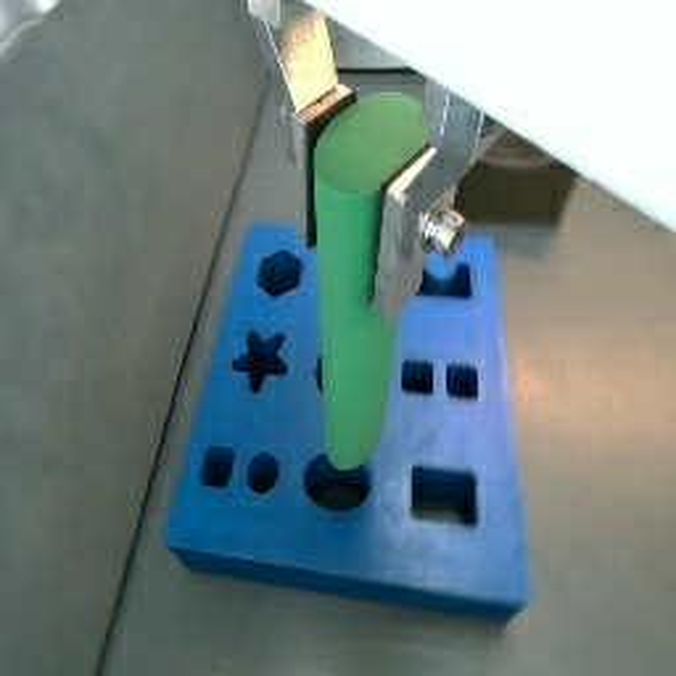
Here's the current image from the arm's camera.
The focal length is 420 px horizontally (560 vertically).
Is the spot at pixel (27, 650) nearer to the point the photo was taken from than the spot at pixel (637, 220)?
yep
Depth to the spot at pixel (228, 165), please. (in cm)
50.6 cm
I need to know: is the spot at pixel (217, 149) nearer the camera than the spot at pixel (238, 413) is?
nope
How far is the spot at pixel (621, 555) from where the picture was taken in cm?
29.3 cm
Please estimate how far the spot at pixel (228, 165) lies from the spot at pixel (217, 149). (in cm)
1.8 cm
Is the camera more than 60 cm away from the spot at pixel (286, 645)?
nope
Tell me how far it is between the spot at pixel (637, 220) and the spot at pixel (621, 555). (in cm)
28.1 cm
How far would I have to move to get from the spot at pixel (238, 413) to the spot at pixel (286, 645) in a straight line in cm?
12.6 cm
